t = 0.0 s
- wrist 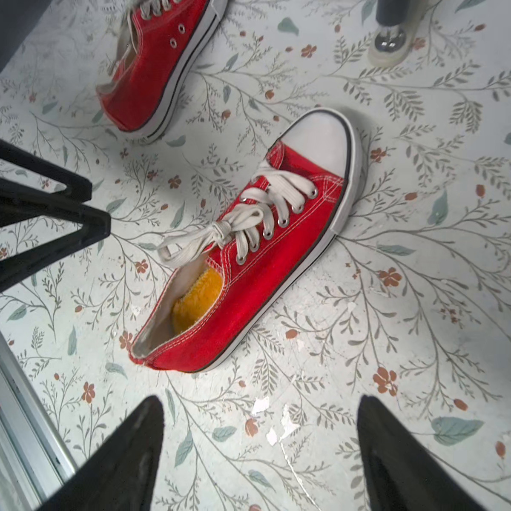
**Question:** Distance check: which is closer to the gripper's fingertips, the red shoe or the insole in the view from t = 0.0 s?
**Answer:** The red shoe

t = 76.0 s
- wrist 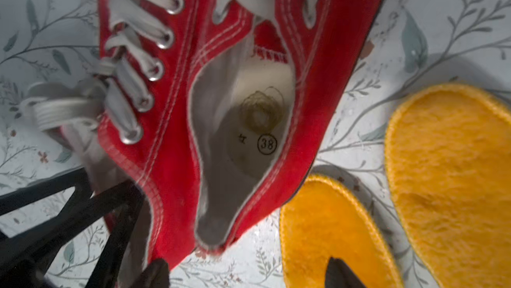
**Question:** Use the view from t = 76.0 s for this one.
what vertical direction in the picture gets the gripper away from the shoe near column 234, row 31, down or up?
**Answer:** Down

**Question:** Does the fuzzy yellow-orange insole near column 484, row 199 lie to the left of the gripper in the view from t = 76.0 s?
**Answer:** No

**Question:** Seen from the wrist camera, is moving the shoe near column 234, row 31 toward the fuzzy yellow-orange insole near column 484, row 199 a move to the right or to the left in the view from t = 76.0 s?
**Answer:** Right

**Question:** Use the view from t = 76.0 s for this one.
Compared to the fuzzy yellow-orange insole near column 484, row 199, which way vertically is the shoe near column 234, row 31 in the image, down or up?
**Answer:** Up

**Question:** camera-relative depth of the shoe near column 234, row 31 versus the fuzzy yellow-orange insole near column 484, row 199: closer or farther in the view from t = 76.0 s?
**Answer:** Closer

